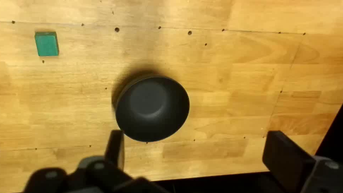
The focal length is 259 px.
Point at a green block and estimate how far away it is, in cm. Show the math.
Position in the image: (47, 44)
Edge pixels: (46, 31), (47, 56)
Size in pixels = √((47 - 46)² + (56 - 31)²) = 25 px
Real size ≈ 4.1 cm
Distance from the camera = focal length × real size / size in pixels = 259 × 4.1 / 25 = 42.5 cm
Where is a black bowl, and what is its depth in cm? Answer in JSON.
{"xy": [152, 109], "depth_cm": 53.6}
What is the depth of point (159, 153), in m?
0.612
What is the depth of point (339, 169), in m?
0.115
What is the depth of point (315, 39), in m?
0.526
